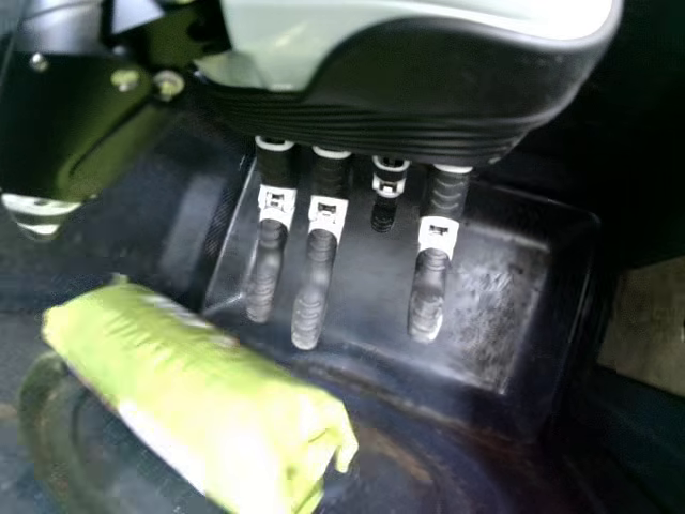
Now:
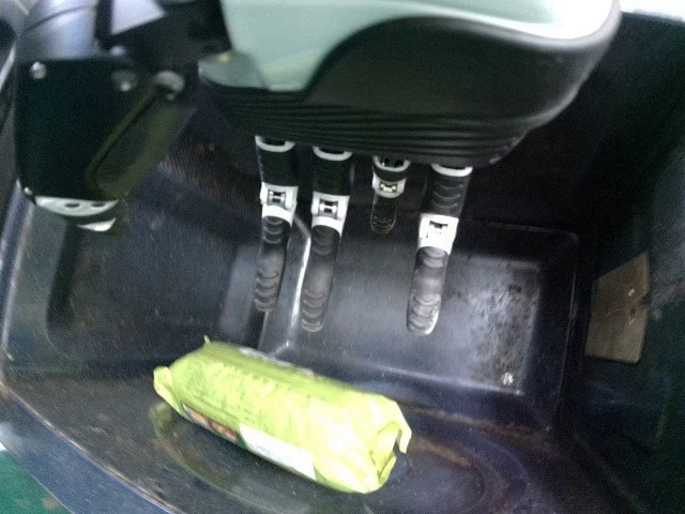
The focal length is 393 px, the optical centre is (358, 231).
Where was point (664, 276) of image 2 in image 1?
out of view
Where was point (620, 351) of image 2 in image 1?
[659, 375]
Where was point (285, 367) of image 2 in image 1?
[197, 329]
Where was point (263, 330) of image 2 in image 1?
[214, 276]
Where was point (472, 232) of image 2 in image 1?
[474, 196]
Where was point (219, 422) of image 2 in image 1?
[103, 391]
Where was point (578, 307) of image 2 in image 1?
[591, 303]
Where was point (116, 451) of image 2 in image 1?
out of view
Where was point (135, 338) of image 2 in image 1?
[46, 268]
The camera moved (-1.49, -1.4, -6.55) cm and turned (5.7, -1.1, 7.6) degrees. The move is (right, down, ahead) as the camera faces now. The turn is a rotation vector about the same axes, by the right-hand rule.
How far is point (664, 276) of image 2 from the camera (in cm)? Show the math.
Match in image 1: out of view, so can't triangulate
Estimated depth ≈ 14.2 cm
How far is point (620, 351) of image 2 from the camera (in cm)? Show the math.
Match in image 1: (659, 375)
Lens distortion: too large to triangulate
Estimated depth ≈ 18.1 cm
